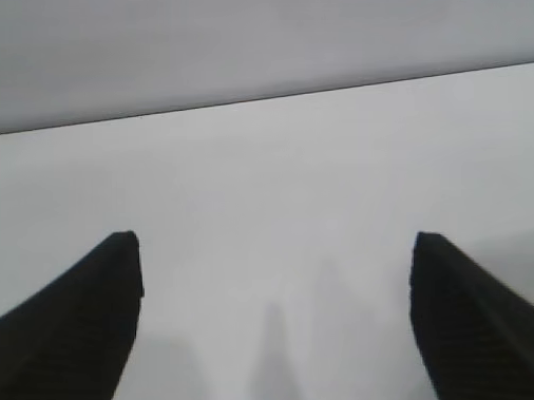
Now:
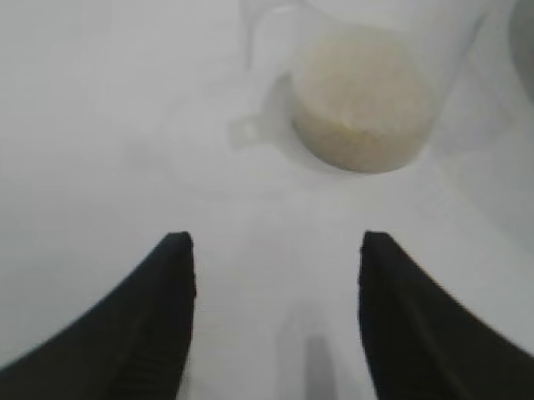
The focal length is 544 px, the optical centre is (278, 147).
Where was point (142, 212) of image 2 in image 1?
out of view
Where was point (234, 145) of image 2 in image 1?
out of view
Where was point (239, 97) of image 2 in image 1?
out of view
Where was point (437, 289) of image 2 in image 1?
on the gripper
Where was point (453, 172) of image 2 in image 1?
out of view
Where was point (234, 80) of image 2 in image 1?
out of view
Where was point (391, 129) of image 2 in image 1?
out of view
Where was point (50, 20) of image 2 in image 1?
out of view
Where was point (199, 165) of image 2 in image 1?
out of view
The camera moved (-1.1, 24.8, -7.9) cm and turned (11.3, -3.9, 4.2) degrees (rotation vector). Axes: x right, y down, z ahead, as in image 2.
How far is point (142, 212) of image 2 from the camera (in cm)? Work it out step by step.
Same point in image 1: out of view, so can't triangulate
Depth by eye ≈ 21.3 cm
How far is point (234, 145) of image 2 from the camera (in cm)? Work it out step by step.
Same point in image 1: out of view, so can't triangulate
Depth by eye ≈ 23.6 cm
